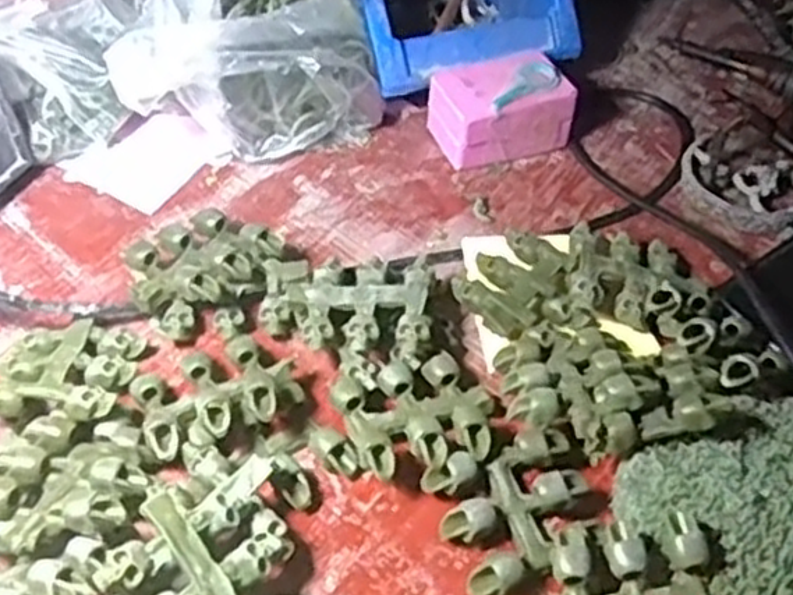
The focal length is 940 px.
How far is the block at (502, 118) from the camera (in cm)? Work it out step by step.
Edges: (426, 123), (577, 91)
Actual span ≈ 8.4 cm
Span in pixels = √((577 − 426)² + (123 − 91)²) = 154 px
Distance from the camera = focal length × actual span / span in pixels = 940 × 8.4 / 154 = 51.3 cm
